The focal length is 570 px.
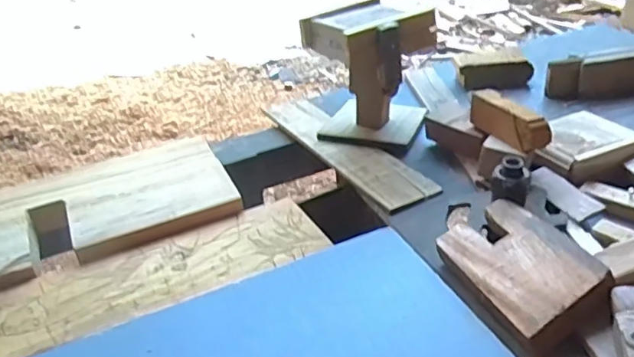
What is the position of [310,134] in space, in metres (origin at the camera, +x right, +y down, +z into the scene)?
(-0.009, -0.059, 0.760)

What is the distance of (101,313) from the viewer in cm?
52.2

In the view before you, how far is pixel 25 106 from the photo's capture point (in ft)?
6.894

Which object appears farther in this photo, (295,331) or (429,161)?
(429,161)

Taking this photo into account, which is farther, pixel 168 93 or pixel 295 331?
pixel 168 93

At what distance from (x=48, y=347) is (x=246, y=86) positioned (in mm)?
2052

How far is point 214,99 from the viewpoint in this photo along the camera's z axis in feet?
7.749

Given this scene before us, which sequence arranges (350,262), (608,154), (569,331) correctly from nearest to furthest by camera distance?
1. (569,331)
2. (350,262)
3. (608,154)

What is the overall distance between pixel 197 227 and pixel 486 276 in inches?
12.07

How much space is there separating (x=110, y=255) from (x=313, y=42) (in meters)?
0.357

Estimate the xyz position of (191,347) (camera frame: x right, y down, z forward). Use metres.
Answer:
(-0.106, 0.142, 0.480)

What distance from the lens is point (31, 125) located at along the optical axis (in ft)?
6.352

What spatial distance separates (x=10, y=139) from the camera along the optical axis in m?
1.853

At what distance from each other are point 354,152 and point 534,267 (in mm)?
300

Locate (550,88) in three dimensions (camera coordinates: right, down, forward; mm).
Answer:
(334, -129, 817)

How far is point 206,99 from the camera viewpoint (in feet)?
7.732

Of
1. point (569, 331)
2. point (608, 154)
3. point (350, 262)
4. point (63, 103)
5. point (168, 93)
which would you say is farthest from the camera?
point (168, 93)

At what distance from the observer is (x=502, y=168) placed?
55.5 centimetres

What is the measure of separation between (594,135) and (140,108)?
186.1 centimetres

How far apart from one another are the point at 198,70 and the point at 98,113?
59.9cm

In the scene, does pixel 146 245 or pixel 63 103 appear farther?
pixel 63 103

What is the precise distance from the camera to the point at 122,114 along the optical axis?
7.138 feet

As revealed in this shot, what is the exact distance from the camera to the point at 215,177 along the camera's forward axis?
66.5 centimetres
